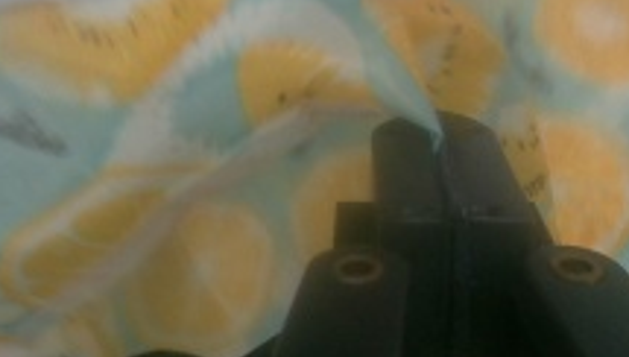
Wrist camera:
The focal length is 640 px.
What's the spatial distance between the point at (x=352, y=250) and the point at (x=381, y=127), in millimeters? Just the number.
44
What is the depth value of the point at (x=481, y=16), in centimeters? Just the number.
22.9
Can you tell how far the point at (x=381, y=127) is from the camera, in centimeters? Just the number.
11.6
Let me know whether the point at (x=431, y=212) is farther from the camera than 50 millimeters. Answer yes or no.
Yes
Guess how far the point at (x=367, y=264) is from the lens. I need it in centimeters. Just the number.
7.4
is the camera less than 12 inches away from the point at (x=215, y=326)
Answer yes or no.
Yes
